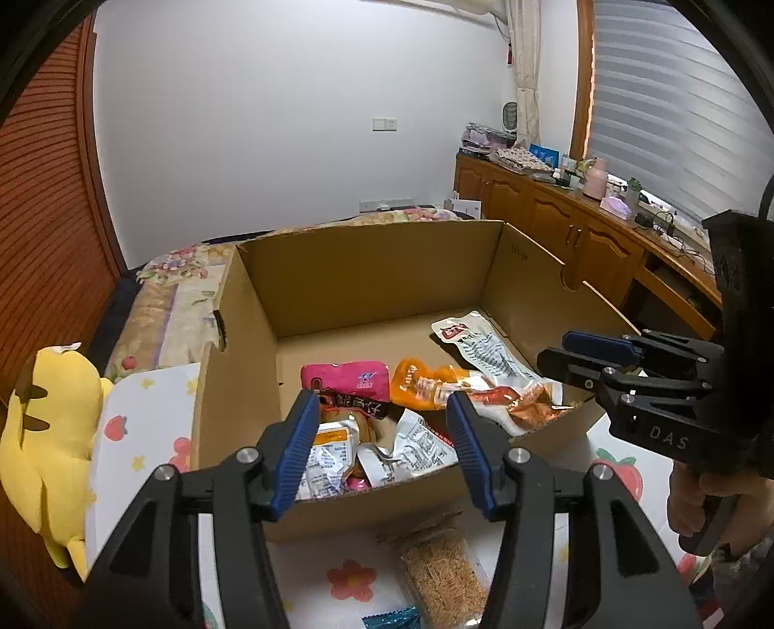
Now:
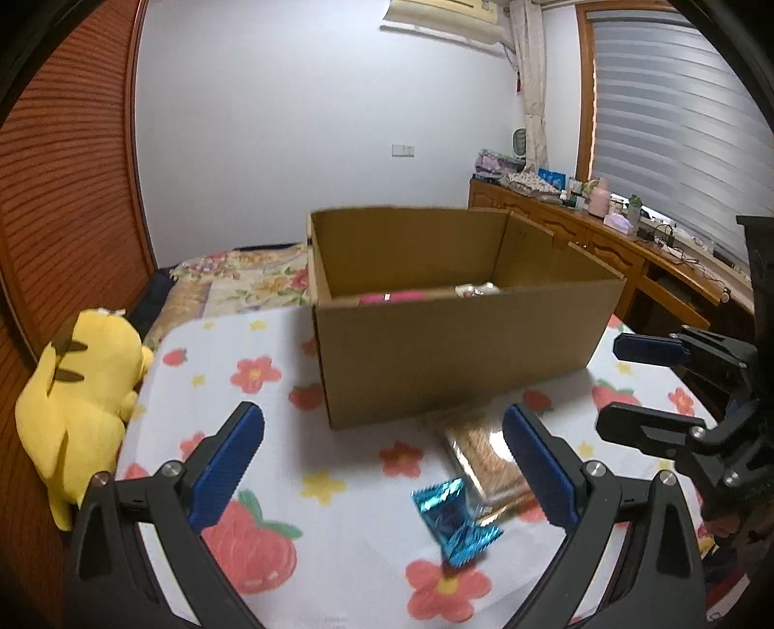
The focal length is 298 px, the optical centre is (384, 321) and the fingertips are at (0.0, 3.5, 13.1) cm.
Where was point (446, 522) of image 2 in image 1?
out of view
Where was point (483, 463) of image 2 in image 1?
[441, 598]
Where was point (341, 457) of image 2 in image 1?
[284, 578]
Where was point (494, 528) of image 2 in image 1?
out of view
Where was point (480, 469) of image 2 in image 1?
[437, 605]
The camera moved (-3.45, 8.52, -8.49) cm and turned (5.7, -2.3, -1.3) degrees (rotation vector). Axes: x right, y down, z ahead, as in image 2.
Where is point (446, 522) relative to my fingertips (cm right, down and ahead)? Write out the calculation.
In image 1: out of view, so can't triangulate
Depth by eye ≈ 16.0 cm
Right of the camera ≈ 4.1 cm
Down from the camera ≈ 13.2 cm
Offset = (right, down, depth) − fingertips = (4.1, 13.2, 16.0) − (0.0, 3.5, 13.1) = (4.1, 9.7, 2.9) cm
If I closed now, would that point be between the fingertips? no
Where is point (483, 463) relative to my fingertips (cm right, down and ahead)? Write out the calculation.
In image 1: (441, 598)
Lens distortion: too large to triangulate
Depth by eye ≈ 18.9 cm
Right of the camera ≈ 7.1 cm
Down from the camera ≈ 10.3 cm
Offset = (right, down, depth) − fingertips = (7.1, 10.3, 18.9) − (0.0, 3.5, 13.1) = (7.1, 6.8, 5.8) cm
If I closed now, would that point be between the fingertips? no
